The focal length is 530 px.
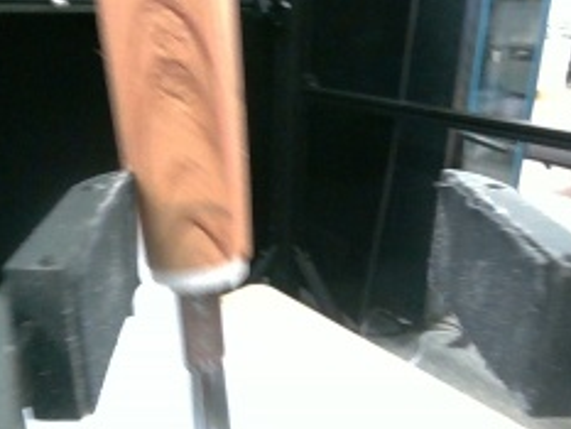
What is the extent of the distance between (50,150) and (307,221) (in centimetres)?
84.3

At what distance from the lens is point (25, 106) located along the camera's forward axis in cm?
111.3

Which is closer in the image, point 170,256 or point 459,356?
point 170,256

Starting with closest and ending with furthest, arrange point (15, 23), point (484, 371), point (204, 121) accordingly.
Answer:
point (204, 121), point (15, 23), point (484, 371)

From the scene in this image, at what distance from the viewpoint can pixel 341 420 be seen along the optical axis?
0.501 metres

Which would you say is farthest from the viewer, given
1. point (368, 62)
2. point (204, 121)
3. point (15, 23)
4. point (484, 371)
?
point (484, 371)

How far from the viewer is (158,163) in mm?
110

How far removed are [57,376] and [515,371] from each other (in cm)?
6.7

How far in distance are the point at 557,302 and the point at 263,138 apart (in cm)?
150.9

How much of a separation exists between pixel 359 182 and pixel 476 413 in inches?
42.62

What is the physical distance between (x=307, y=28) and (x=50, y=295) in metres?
1.499

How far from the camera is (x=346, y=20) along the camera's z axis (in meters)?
1.414

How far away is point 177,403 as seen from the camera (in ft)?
1.675

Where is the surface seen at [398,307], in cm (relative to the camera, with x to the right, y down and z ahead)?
(36.7, 30.5, 179.3)

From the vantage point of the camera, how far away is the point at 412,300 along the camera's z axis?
1.756 metres

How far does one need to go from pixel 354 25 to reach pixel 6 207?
0.971 m

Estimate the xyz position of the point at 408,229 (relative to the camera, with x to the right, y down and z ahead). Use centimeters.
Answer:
(37.1, 4.3, 165.7)

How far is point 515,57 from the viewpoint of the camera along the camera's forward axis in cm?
168.4

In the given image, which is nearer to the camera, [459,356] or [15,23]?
[15,23]

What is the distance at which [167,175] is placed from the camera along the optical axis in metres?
0.111

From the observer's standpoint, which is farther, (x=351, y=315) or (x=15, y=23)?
(x=351, y=315)

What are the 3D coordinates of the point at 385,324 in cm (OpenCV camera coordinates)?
(33.8, 37.3, 185.0)

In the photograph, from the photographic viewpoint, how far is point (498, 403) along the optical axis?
59.45 inches
